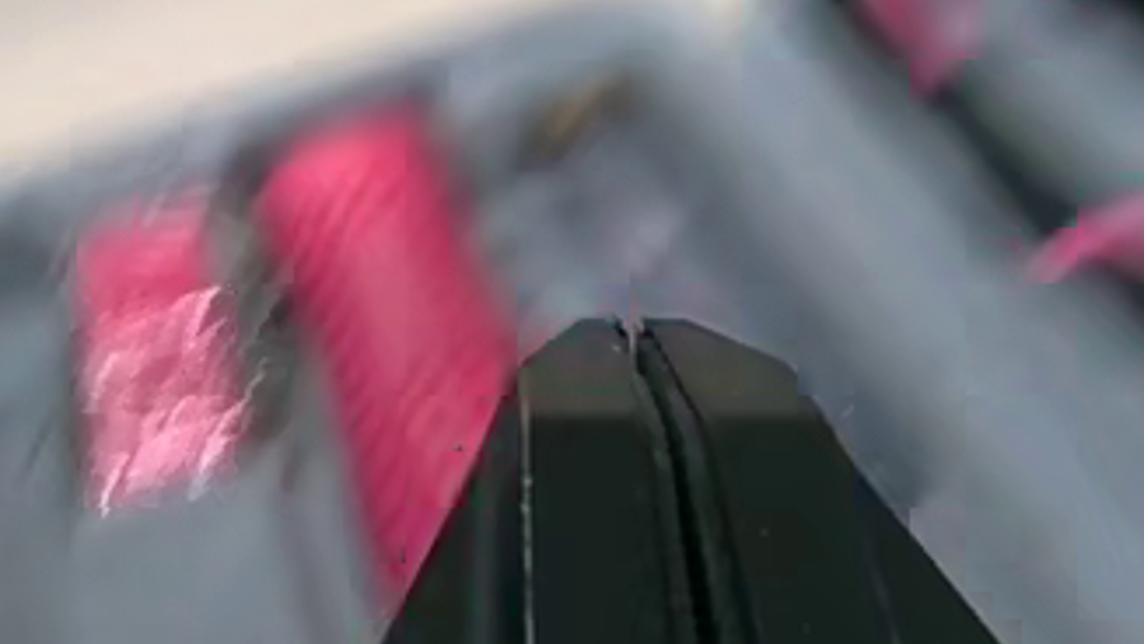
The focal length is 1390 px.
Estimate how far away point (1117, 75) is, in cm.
17.2
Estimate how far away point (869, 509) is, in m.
0.07
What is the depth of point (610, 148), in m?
0.18
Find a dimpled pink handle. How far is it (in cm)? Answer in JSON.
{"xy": [365, 229], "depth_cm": 16.5}
